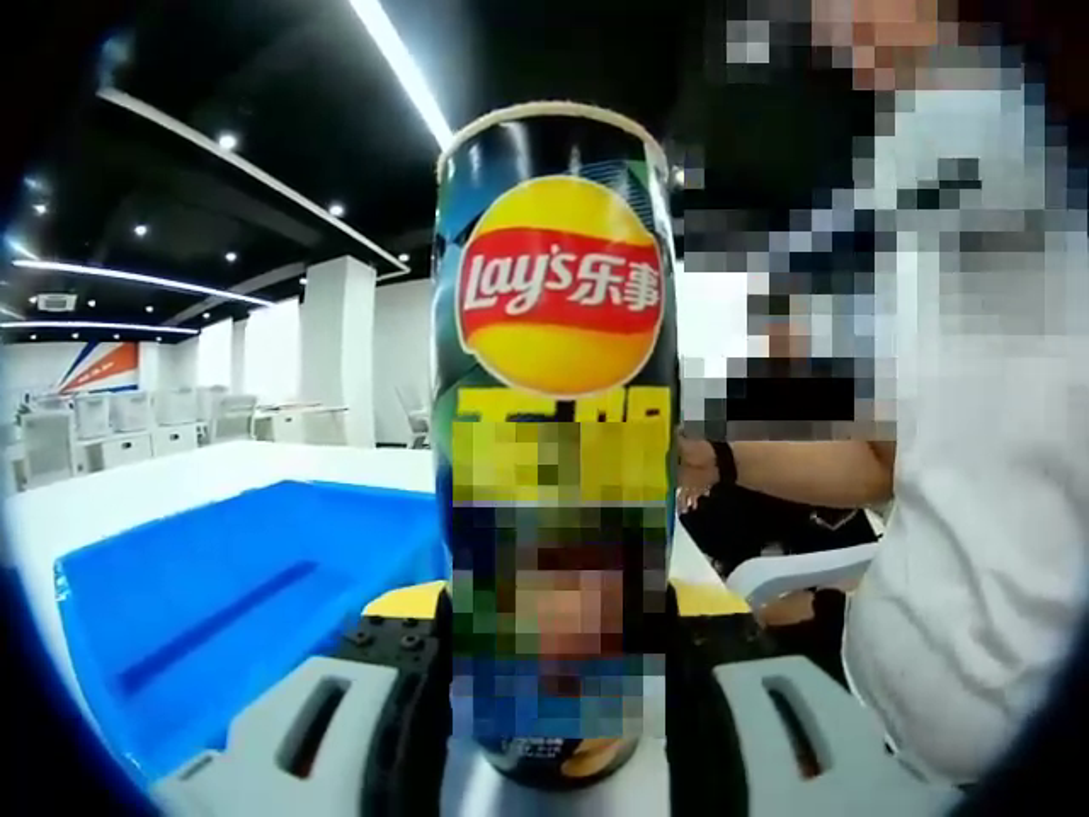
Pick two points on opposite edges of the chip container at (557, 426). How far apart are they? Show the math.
Real span ≈ 5.5 cm
Edge pixels: (433, 443), (678, 443)
Span in the image = 678 − 433 = 245 px
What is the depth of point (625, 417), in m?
0.072
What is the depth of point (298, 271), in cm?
369.5
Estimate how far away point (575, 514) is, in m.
0.072
